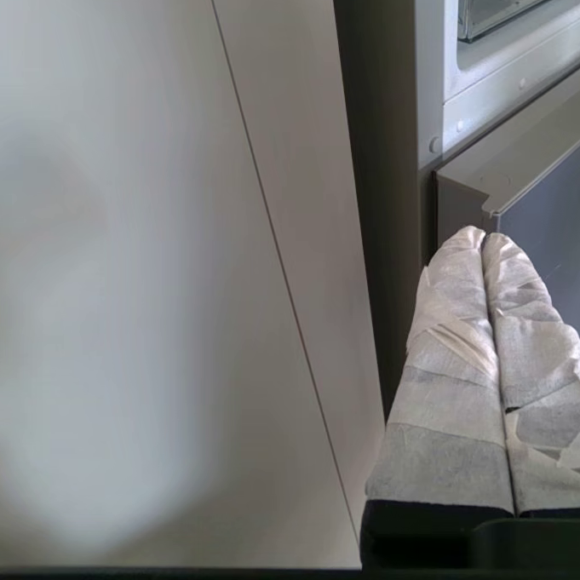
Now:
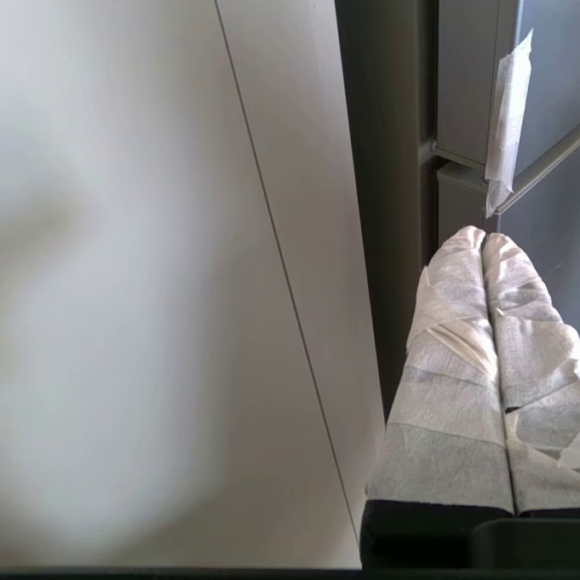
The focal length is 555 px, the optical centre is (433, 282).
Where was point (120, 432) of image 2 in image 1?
[119, 433]
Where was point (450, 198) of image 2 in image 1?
[450, 199]
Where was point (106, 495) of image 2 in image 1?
[104, 495]
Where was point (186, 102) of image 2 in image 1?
[184, 102]
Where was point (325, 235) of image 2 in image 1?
[324, 235]
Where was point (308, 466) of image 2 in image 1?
[308, 466]
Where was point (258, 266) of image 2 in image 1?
[257, 266]
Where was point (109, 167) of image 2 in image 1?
[106, 168]
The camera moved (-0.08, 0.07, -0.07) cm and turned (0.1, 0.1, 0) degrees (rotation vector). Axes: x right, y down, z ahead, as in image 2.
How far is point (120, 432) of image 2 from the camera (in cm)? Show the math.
In image 1: (119, 433)
Lens distortion: small
Corrected for the turn = (119, 433) rotated by (-0.1, -0.1, 0) degrees = (118, 434)
Shift in x = 118 - 120 = -2 px, too small to triangulate
Depth by eye: about 25.8 cm
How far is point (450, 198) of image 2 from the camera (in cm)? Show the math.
In image 1: (450, 199)
Lens distortion: small
Corrected for the turn = (450, 199) rotated by (-0.1, -0.1, 0) degrees = (449, 200)
Shift in y = 200 - 198 = 2 px, too small to triangulate
Depth by eye: about 35.0 cm
